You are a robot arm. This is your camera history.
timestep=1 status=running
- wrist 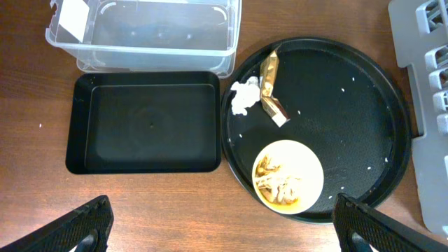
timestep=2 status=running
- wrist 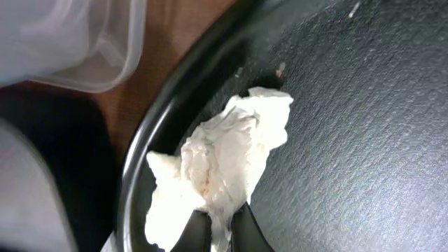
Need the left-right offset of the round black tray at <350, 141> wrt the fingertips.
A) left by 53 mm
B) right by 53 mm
B
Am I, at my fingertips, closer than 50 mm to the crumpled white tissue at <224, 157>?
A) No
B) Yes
B
